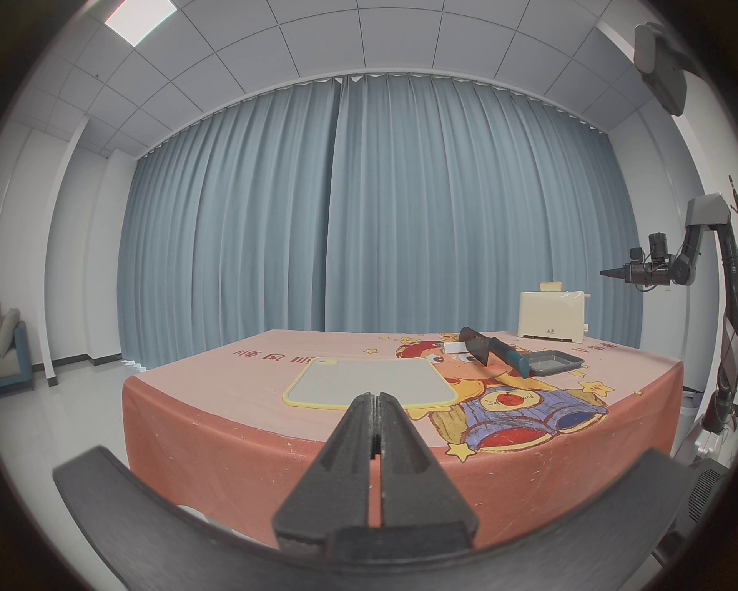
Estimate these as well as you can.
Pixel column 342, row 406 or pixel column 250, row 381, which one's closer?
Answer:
In the depth comparison of pixel column 250, row 381 and pixel column 342, row 406, the closer one is pixel column 342, row 406.
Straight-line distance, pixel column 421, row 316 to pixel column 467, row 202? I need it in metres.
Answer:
Pixel column 421, row 316 and pixel column 467, row 202 are 0.802 m apart.
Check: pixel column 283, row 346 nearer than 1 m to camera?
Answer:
yes
